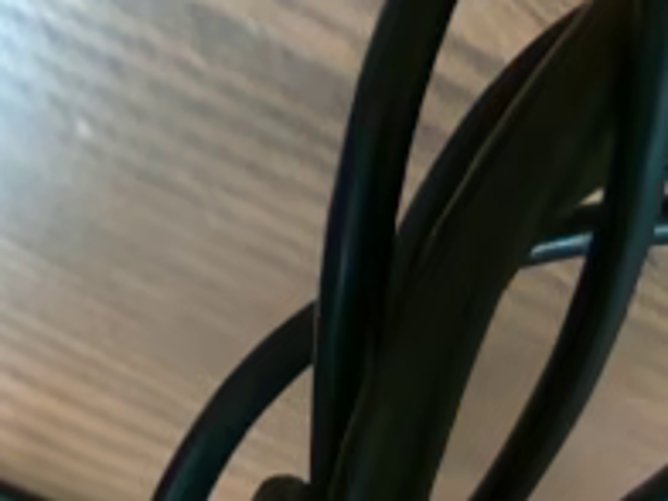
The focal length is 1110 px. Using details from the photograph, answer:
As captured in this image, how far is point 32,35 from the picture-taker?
223 mm

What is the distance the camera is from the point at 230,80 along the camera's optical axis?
0.233 meters

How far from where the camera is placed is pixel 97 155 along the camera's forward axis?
9.70 inches

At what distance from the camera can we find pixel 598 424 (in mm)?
326

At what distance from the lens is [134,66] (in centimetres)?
22.9

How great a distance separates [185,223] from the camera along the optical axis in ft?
0.861

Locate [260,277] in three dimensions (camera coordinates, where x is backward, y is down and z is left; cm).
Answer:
(-27.6, 0.6, 1.8)

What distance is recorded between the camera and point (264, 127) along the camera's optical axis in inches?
9.56

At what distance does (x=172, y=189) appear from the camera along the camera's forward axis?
0.254m

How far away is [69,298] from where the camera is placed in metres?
0.279

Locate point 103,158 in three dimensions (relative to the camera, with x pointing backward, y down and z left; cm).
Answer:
(-24.7, -2.1, 5.1)
